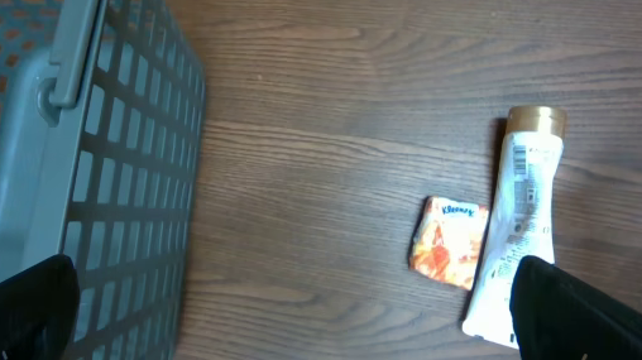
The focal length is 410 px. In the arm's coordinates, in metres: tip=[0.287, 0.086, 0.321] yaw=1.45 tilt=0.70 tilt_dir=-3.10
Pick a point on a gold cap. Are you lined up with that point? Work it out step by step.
Gold cap: pixel (541, 119)
Where the gripper would land if lowered straight down: (332, 244)
Gap right in the image ≈ 0.186 m
Gap up in the image ≈ 0.109 m
Image right, in the arm's axes = (cos(yaw), sin(yaw)) = (cos(1.45), sin(1.45)) = (0.121, 0.993)
Image up, in the arm's axes = (-sin(yaw), cos(yaw)) = (-0.993, 0.121)
Move = gap right · image right + gap up · image up = 0.186 · (0.121, 0.993) + 0.109 · (-0.993, 0.121) = (-0.086, 0.198) m
Target = tip + move = (0.287, 0.086) + (-0.086, 0.198) = (0.201, 0.284) m
Length of the move = √((-0.086)² + 0.198²) = 0.216 m
Lined up (within 0.02 m)? 0.216 ≥ 0.02, so no
